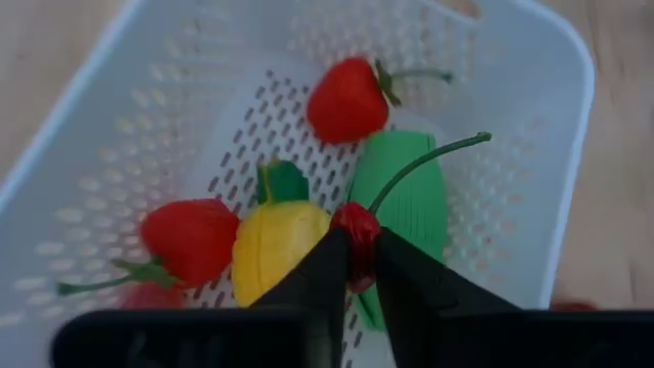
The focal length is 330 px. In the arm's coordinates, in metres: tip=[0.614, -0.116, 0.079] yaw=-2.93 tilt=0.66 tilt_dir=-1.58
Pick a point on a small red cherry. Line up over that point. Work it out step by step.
Small red cherry: pixel (356, 230)
Spot straight below the gripper: (359, 244)
Error right in the picture ≈ -0.003 m
Error up in the picture ≈ 0.004 m
Picture right, in the arm's axes = (cos(yaw), sin(yaw)) = (cos(-2.93), sin(-2.93)) = (-0.978, -0.210)
Picture up, in the arm's axes = (-sin(yaw), cos(yaw)) = (0.210, -0.978)
Move = error right × picture right + error up × picture up = -0.003 × (-0.978, -0.210) + 0.004 × (0.210, -0.978) = (0.004, -0.003) m
New position = tip + move = (0.614, -0.116) + (0.004, -0.003) = (0.618, -0.119) m
Length of the move = √(0.004² + (-0.003)²) = 0.005 m
Lined up before moving (within 0.02 m)? 0.005 < 0.02, so yes
